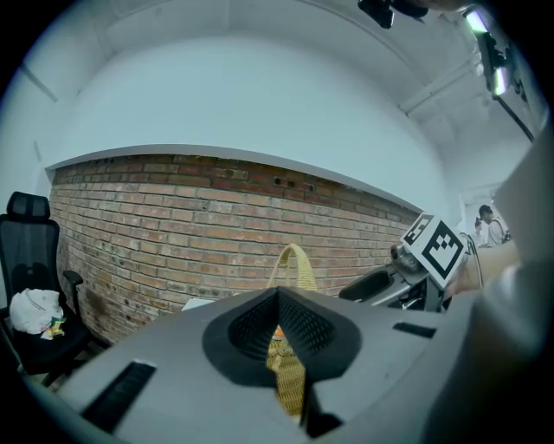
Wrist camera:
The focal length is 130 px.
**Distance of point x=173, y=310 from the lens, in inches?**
~19.3 inches

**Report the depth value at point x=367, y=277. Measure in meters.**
~0.202 meters

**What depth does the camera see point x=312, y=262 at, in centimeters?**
~68.1 centimeters

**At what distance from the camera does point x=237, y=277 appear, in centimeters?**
~58.6 centimeters

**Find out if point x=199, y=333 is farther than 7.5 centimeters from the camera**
Nope

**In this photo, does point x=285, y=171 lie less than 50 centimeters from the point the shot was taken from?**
Nope

